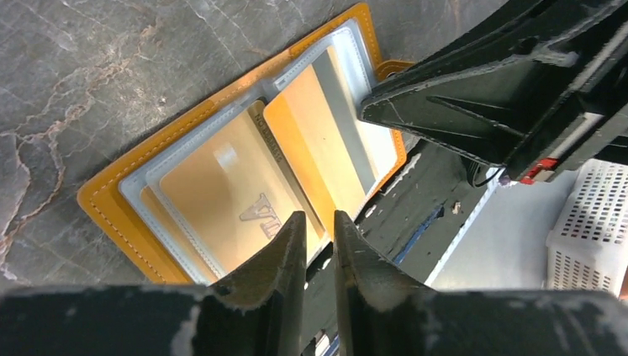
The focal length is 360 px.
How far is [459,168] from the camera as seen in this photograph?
1.011 feet

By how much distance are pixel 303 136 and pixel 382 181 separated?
0.278 ft

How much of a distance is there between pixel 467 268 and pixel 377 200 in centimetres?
19.7

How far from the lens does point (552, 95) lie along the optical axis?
155 mm

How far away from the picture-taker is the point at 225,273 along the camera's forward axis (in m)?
0.154

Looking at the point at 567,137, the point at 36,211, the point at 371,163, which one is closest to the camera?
the point at 36,211

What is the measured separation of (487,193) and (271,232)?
274 millimetres

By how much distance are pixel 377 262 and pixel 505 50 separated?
114mm

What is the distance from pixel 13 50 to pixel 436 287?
33.1 centimetres

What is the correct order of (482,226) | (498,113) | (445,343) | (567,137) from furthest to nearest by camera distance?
(482,226) > (498,113) > (567,137) > (445,343)

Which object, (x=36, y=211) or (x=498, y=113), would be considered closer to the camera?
(x=36, y=211)

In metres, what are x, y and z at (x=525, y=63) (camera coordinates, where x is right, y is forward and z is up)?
(0.093, 0.156, 0.050)

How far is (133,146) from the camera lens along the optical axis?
130 millimetres

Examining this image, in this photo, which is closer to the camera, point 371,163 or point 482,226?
point 371,163

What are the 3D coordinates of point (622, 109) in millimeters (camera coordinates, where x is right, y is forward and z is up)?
(122, 138, 27)

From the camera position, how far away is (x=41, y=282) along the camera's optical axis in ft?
0.397

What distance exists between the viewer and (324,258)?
0.711ft

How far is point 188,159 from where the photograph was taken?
0.434 ft

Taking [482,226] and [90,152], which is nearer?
[90,152]

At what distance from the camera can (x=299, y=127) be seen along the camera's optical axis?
0.532ft

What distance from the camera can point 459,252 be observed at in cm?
34.9

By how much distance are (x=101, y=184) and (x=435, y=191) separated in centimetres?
23.7

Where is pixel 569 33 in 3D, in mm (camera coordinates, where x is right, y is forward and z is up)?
(95, 130, 53)
